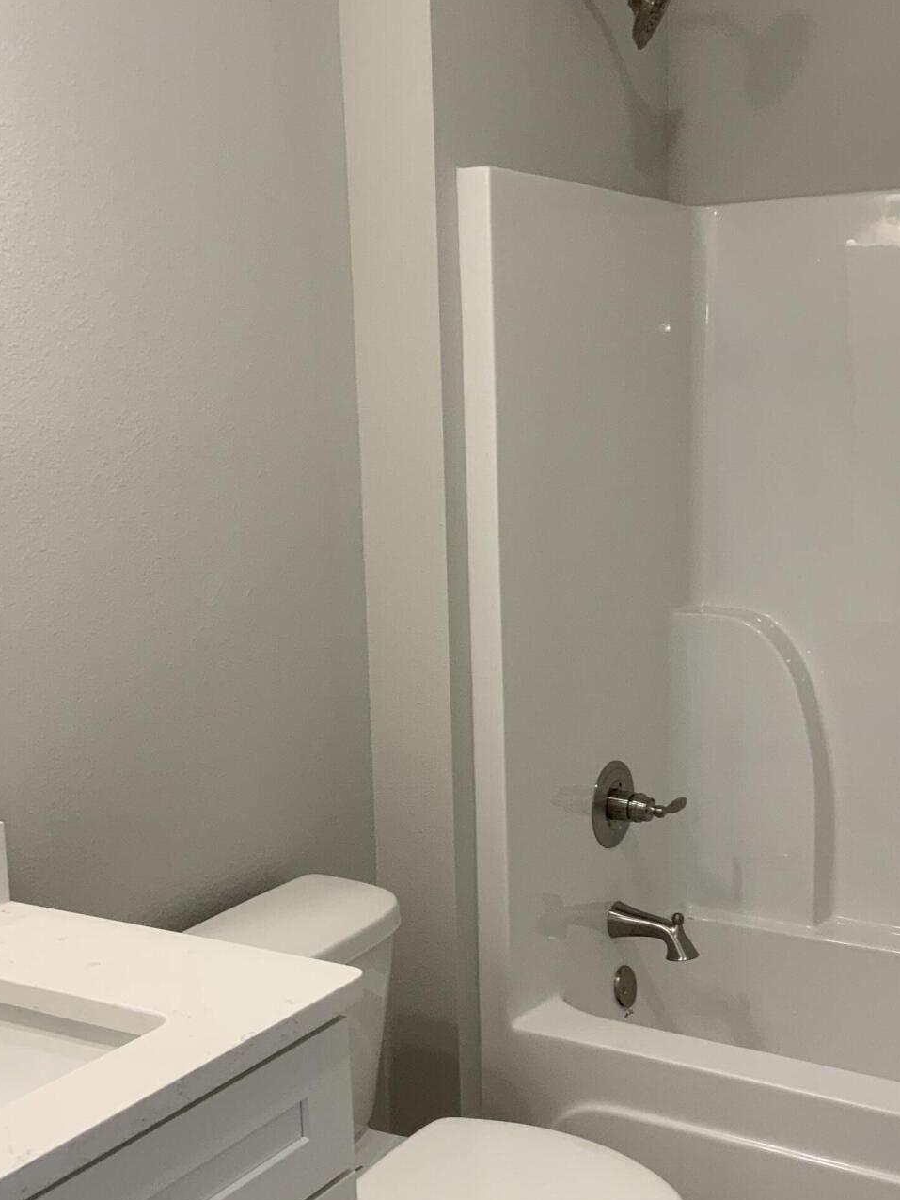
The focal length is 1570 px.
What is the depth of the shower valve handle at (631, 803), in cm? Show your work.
Edge pixels: (598, 843), (685, 797)
True size ≈ 17.8 cm
Apparent size = √((685 - 598)² + (843 - 797)²) = 98 px
Distance = focal length · true size / apparent size = 1570 · 17.8 / 98 = 285.2 cm
